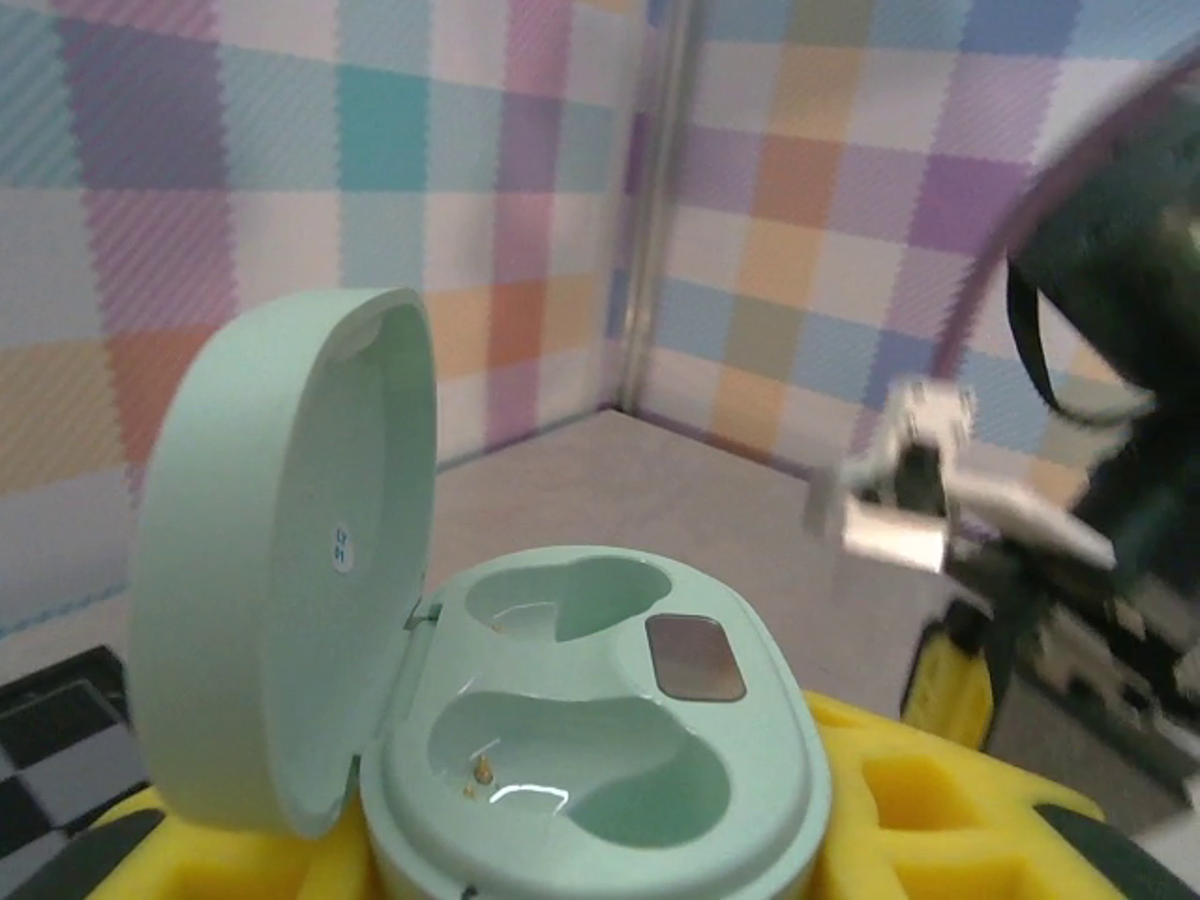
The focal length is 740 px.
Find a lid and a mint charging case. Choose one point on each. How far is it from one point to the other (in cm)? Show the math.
Lid: pixel (293, 430), depth ≈ 5.0 cm
Mint charging case: pixel (572, 722), depth ≈ 6.7 cm
Gap across the image ≈ 3.2 cm
Depth gap = 6.7 - 5.0 = 1.7 cm
Straight-line distance = √(gap across the image² + depth gap²) = √(3.2² + 1.7²) = 3.6 cm
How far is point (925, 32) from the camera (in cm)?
69.1
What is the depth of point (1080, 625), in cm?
20.7
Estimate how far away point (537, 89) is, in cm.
69.4
